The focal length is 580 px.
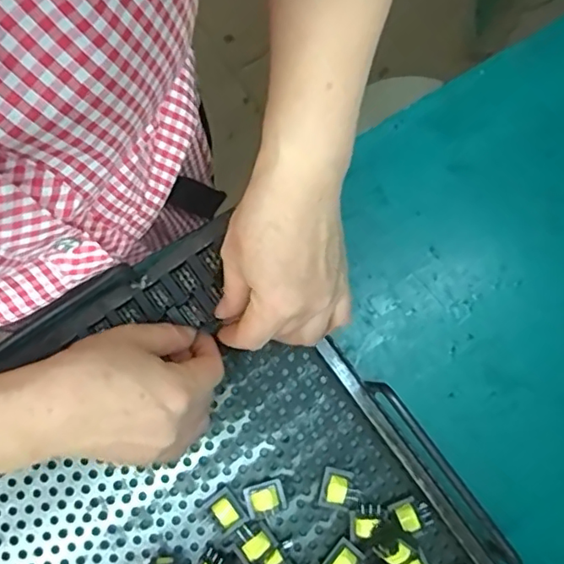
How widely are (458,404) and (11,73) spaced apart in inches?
13.13

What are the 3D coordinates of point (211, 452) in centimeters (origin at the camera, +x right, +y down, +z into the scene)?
(-4.6, 11.1, 37.7)

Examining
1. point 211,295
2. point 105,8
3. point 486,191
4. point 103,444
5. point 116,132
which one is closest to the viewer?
point 105,8

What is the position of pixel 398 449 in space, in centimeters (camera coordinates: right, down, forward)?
(7.5, 10.8, 37.2)

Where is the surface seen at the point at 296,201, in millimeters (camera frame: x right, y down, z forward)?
(8, -41, 293)

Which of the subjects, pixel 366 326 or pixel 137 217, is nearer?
pixel 137 217

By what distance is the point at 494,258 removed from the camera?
1.354 feet

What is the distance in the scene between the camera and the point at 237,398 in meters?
0.39

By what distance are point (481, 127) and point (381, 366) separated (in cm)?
19.2

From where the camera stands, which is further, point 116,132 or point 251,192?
point 251,192

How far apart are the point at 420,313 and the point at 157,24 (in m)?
0.27

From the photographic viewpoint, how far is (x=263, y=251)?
0.30 meters

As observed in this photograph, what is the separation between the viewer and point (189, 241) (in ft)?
1.28

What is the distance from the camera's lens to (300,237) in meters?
0.30

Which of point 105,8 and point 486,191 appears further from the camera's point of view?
point 486,191

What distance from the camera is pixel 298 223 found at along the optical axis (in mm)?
297

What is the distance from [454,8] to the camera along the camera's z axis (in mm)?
744

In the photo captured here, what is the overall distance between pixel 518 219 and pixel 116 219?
11.16 inches

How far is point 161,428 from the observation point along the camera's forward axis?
0.30m

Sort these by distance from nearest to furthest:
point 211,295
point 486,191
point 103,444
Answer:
point 103,444, point 211,295, point 486,191

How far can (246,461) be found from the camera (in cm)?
37.7

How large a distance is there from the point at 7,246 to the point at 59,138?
4.6 cm

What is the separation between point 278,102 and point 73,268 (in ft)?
0.42
